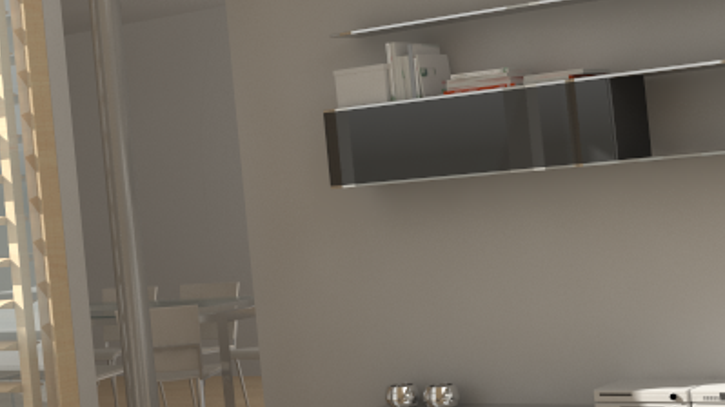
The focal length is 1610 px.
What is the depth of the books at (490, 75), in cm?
602.6
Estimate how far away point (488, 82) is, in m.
6.016
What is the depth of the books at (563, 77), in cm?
583.8
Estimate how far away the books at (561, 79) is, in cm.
584.9
